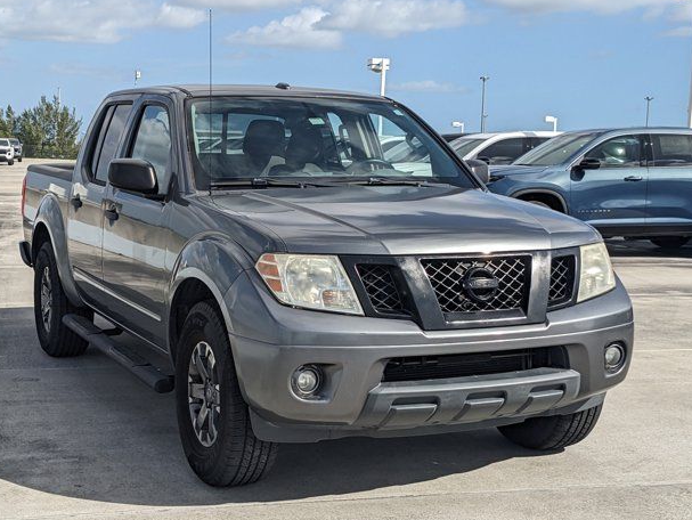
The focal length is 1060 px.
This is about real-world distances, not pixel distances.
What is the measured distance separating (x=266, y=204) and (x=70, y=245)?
2.37 metres

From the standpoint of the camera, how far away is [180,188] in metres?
5.05

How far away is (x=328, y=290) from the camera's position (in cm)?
404

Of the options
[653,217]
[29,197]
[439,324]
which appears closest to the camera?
[439,324]

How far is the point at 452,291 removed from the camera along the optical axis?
411cm

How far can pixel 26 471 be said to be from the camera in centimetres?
471

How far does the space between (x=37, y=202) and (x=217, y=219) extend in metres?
3.41

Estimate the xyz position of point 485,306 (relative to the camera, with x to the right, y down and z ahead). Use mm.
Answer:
(547, 182, 4157)

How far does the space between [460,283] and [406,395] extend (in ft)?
1.63

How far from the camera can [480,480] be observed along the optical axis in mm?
4705

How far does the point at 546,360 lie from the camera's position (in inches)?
171

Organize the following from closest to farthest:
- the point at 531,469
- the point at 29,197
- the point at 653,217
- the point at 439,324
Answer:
the point at 439,324, the point at 531,469, the point at 29,197, the point at 653,217

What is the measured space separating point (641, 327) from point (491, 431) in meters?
3.60

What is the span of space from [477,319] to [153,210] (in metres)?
1.90

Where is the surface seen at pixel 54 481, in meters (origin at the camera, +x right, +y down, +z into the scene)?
(-1.26, 0.96, 4.59)

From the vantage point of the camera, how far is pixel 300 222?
4.32 m

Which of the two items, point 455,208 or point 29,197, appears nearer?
point 455,208

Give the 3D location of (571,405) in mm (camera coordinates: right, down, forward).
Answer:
(973, 627, 4556)

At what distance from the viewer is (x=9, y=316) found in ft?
28.6

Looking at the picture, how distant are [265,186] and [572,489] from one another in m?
2.00

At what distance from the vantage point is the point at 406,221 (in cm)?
433

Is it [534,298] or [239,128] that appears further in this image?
[239,128]

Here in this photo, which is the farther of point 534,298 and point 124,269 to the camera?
point 124,269
